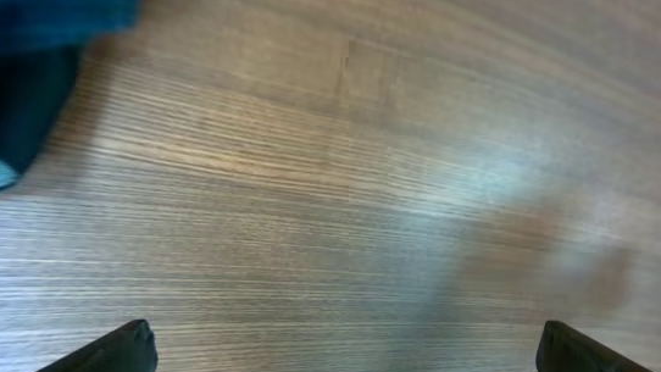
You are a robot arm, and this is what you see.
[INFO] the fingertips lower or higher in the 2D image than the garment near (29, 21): lower
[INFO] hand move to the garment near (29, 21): left 5 in, up 3 in and forward 4 in
